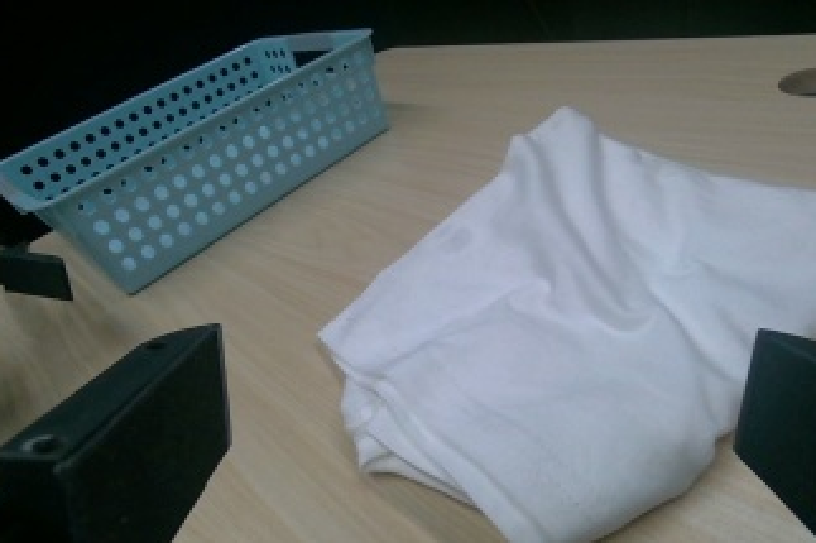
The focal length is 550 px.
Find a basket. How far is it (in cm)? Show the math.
Pixel: (205, 140)
Edge pixels: (56, 232), (376, 80)
Span in pixels = √((376 − 56)² + (232 − 80)²) = 354 px
Real span ≈ 27.5 cm
Depth = focal length × real span ÷ span in pixels = 550 × 27.5 ÷ 354 = 42.7 cm
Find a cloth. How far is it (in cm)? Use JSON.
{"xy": [625, 304], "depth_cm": 22.4}
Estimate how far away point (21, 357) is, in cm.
37.5
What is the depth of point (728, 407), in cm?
17.9
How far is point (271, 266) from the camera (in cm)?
37.2
